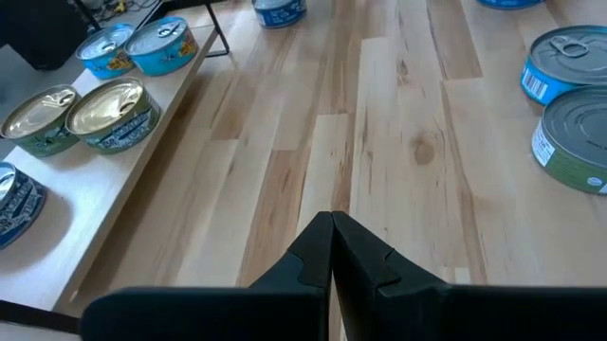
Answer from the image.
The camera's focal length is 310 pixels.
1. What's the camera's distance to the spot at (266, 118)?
36.2 cm
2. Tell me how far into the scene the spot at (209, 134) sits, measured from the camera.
36.8 cm
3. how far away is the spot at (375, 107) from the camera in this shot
33.1 cm
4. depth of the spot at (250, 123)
36.4 cm
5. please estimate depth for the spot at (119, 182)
28.8 cm
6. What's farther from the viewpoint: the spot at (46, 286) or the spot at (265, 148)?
The spot at (265, 148)
